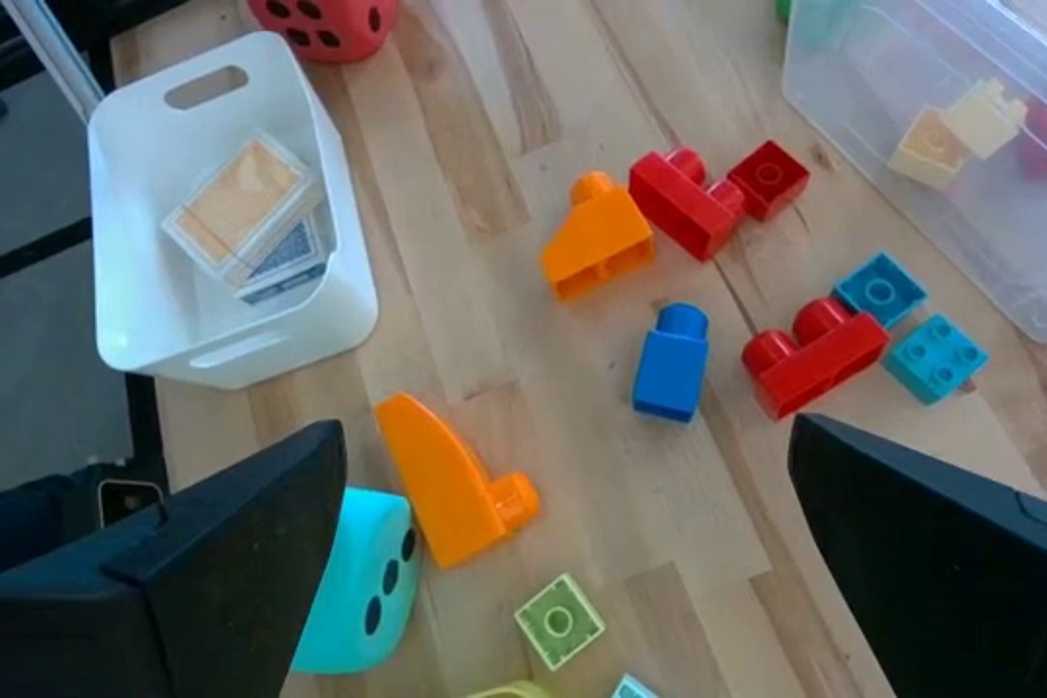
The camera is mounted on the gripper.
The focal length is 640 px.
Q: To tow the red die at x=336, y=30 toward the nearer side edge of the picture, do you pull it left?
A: yes
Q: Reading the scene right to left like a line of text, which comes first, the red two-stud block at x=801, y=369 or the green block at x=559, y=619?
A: the red two-stud block
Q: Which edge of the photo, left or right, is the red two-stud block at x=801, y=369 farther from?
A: left
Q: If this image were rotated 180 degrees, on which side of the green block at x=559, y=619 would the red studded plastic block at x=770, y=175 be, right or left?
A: left
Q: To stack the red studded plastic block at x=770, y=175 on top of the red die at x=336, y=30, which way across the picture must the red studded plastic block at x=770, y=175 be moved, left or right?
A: left
